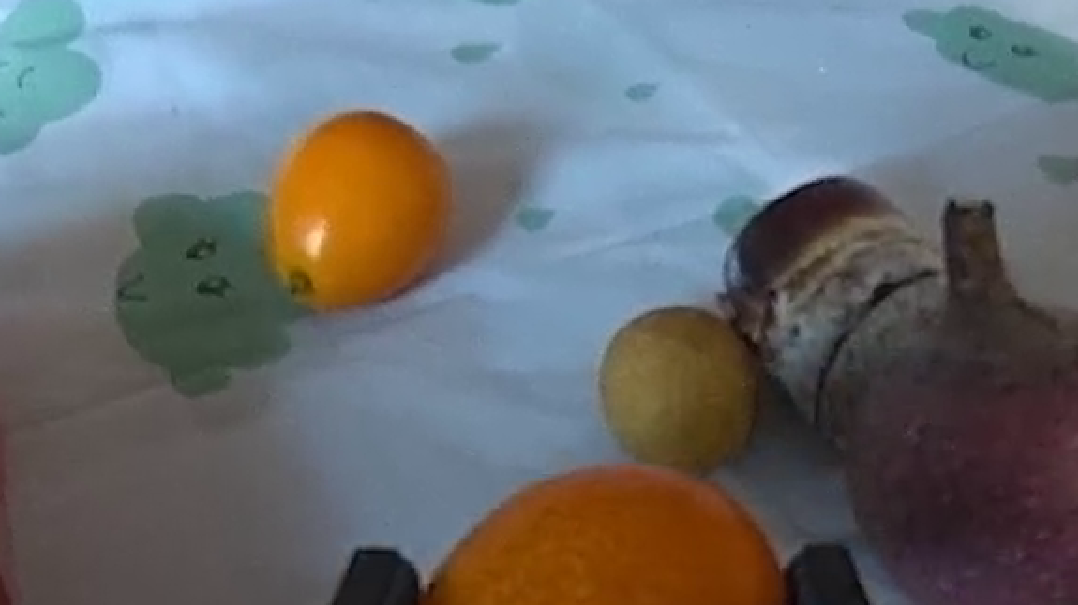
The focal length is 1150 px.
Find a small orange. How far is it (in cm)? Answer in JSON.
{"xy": [360, 210], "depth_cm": 21.1}
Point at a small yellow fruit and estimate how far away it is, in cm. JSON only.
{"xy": [679, 388], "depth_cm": 18.1}
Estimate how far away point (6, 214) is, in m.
0.253
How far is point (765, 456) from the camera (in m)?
0.190
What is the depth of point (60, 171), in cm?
26.6
